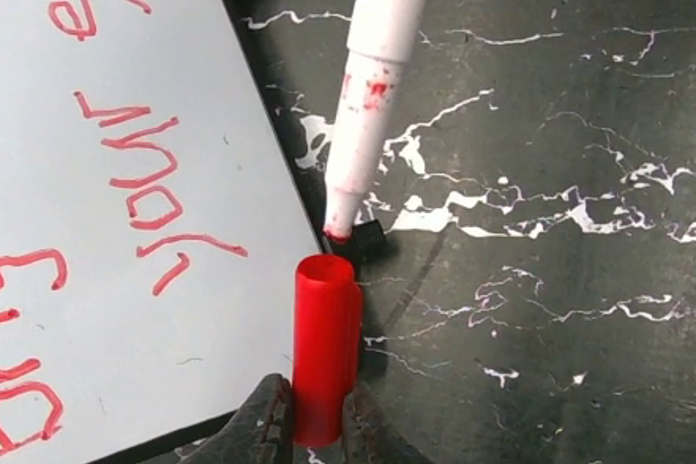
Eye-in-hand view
So which is further, the red marker cap or the whiteboard? Return JSON. Answer: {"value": "whiteboard"}
